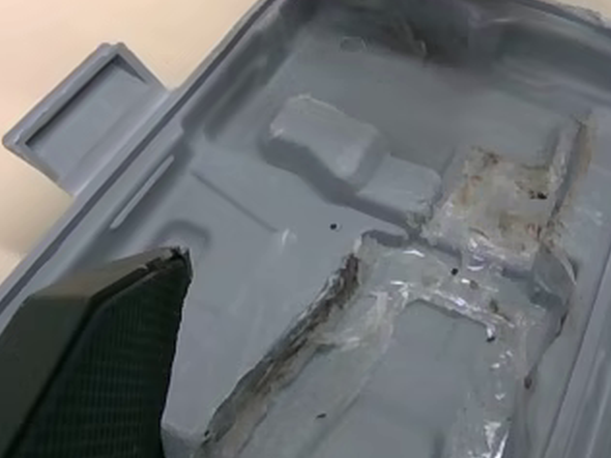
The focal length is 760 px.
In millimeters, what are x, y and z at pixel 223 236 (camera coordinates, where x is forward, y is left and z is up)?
(198, 21, -2)

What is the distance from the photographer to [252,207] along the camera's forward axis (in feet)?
0.665

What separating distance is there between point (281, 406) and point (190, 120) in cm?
8.3

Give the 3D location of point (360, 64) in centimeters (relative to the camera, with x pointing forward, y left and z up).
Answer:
(23.8, -1.7, 5.2)

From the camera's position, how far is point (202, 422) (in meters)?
0.154

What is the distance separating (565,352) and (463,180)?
0.063 meters

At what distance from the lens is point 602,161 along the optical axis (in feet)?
0.618

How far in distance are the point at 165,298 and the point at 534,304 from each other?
11.1cm

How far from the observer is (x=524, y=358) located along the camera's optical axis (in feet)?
0.571

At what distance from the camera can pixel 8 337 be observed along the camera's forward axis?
73mm

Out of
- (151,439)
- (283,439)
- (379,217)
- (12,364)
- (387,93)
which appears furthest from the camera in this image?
(387,93)

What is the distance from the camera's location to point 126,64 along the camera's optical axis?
0.203 metres

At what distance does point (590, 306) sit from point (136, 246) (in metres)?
0.111

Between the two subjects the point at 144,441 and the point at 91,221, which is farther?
the point at 91,221

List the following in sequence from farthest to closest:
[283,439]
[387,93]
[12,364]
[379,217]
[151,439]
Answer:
[387,93] → [379,217] → [283,439] → [151,439] → [12,364]

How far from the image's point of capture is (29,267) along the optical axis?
17.9 centimetres

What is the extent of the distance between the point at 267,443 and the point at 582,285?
0.077 m

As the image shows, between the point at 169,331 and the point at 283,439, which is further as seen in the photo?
the point at 283,439

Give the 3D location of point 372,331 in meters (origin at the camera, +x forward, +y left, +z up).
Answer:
(0.181, -0.016, -0.024)

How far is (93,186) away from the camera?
19.0cm

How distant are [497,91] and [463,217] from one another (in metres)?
0.054

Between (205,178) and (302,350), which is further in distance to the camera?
(205,178)

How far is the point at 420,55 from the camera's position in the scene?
0.237 m
